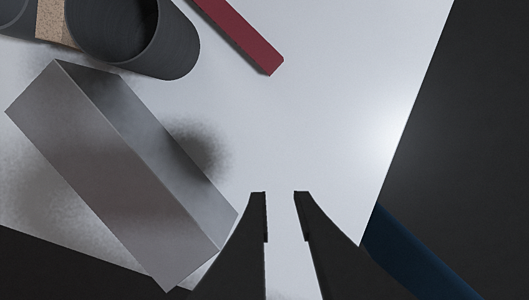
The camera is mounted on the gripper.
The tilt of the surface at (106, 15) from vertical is 0°.
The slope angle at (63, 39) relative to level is 88°.
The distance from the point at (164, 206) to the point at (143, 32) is 0.175 meters.
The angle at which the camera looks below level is 81°.
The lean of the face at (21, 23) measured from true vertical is 0°.
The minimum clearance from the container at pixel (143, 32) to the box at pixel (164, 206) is 0.023 meters.
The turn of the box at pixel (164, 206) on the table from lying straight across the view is 50°.
